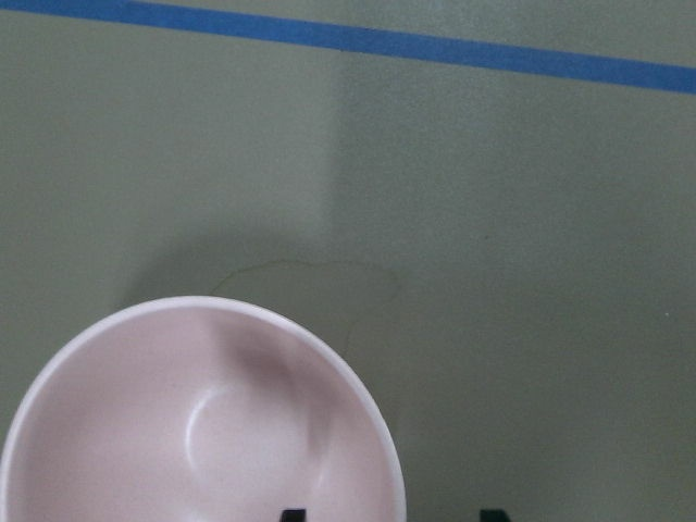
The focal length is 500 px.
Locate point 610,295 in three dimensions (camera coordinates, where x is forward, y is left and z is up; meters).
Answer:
(0.188, -0.099, -0.014)

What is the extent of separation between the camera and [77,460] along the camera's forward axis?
0.541 feet

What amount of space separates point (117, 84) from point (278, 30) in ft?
0.229

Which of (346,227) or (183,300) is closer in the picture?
(183,300)

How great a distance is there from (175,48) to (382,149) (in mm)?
95

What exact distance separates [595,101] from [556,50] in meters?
0.025

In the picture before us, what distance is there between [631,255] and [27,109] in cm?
24.9

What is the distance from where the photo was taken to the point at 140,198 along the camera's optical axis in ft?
0.669

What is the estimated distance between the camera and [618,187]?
7.45 inches

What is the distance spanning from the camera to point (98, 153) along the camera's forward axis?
20.6 cm

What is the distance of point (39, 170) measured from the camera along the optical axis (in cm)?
20.8

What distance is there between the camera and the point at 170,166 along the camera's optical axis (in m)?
0.204

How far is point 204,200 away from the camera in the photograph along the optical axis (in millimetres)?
202

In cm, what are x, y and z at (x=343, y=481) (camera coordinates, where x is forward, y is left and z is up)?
(18.1, 0.2, -8.0)

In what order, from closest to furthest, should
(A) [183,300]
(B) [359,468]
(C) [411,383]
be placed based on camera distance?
(A) [183,300] < (B) [359,468] < (C) [411,383]

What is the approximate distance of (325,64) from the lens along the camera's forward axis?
0.200 metres

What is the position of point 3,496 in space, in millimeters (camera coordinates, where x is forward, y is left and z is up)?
(147, 102, -70)

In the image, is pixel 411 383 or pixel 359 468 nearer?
pixel 359 468

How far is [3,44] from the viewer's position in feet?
0.690

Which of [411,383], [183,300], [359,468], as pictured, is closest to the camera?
[183,300]

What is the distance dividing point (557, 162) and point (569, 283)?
0.046 metres

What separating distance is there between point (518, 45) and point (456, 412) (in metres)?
0.144

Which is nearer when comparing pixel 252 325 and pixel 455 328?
pixel 252 325
